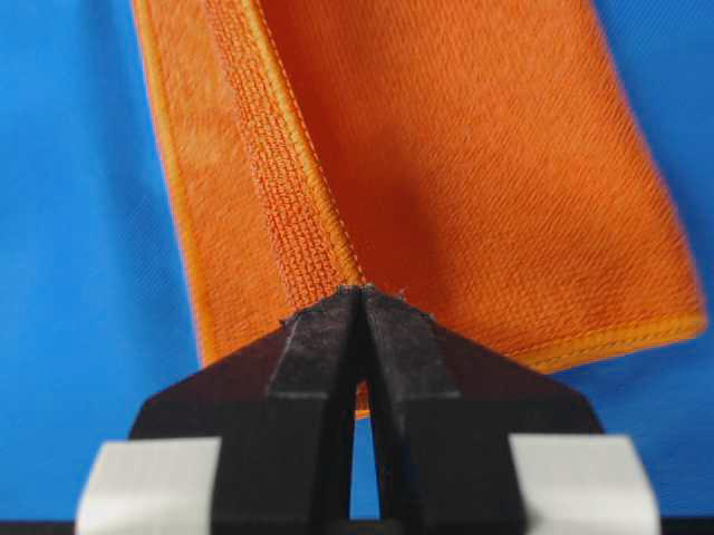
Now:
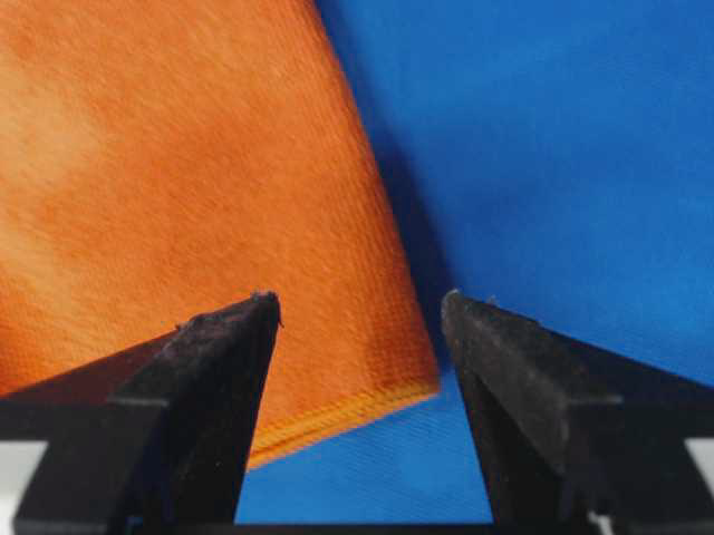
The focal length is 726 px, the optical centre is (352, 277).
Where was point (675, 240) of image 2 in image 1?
out of view
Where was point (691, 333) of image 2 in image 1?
out of view
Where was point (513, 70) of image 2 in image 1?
out of view
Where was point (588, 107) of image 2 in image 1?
out of view
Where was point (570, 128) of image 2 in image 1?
out of view
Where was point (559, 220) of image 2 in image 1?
out of view
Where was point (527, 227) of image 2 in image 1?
out of view
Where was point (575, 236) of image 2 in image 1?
out of view
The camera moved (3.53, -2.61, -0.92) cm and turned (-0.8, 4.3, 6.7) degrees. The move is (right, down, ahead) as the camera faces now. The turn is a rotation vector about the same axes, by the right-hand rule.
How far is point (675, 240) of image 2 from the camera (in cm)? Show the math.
Match in image 1: out of view, so can't triangulate
Depth by eye ≈ 22.1 cm
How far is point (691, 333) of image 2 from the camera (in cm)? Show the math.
Match in image 1: out of view, so can't triangulate
Depth by eye ≈ 21.6 cm
